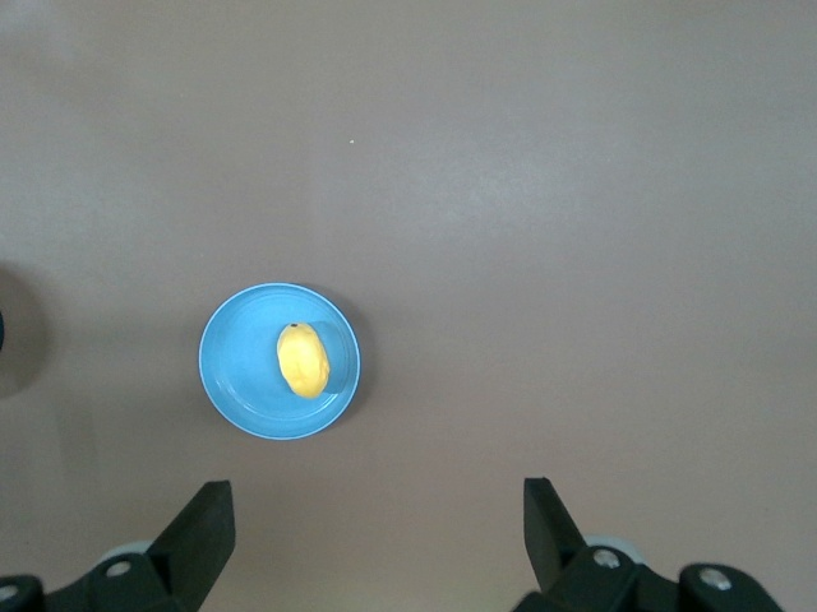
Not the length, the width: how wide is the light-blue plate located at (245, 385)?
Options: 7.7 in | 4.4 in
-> 7.7 in
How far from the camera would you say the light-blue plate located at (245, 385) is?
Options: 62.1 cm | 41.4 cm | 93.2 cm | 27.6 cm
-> 62.1 cm
